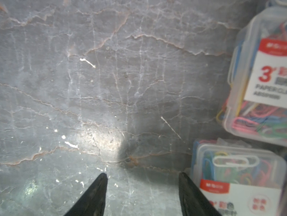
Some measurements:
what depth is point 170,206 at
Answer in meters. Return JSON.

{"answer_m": 0.111}

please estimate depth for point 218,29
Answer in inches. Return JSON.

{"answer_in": 3.5}

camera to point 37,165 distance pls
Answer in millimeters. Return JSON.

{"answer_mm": 124}

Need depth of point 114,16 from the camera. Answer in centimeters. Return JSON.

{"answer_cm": 9.8}

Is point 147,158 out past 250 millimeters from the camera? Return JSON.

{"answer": false}

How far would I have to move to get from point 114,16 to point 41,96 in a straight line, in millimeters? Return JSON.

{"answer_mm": 96}

